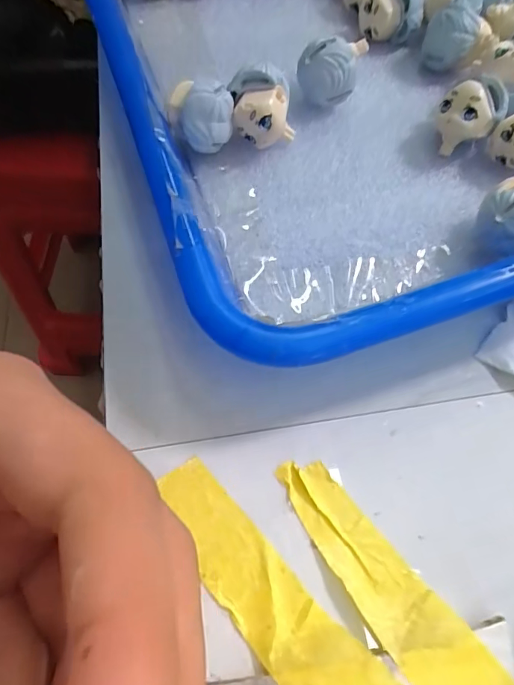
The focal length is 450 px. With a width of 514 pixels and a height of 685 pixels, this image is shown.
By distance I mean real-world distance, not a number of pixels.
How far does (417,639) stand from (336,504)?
1.45 inches

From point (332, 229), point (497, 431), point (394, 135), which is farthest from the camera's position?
point (394, 135)

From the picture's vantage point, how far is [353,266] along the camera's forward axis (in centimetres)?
15.5

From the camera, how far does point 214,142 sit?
16.7 centimetres

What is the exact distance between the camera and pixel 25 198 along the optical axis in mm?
584

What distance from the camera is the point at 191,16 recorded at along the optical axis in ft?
0.769

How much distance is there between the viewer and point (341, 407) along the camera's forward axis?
0.141m

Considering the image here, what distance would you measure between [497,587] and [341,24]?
24.8cm

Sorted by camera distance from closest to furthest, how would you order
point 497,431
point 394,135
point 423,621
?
point 423,621, point 497,431, point 394,135

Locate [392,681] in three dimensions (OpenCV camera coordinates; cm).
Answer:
(3.2, 8.1, 10.7)

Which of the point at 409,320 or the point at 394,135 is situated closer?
the point at 409,320

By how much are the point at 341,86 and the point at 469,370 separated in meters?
0.119

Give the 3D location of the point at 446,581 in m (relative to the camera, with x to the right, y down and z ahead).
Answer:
(0.051, 0.064, 0.121)

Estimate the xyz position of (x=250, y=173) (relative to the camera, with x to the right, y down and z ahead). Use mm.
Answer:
(-2, -65, 173)

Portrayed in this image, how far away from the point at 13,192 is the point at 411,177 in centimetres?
56.2

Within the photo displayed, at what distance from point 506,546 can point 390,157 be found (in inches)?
5.59

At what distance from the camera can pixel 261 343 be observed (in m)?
0.120

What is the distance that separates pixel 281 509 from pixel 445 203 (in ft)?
0.421

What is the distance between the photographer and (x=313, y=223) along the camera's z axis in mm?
164

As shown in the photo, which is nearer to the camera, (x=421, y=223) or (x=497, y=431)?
(x=497, y=431)

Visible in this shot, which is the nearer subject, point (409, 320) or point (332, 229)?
point (409, 320)

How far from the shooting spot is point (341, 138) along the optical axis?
18.1 cm

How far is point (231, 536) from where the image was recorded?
4.87 inches
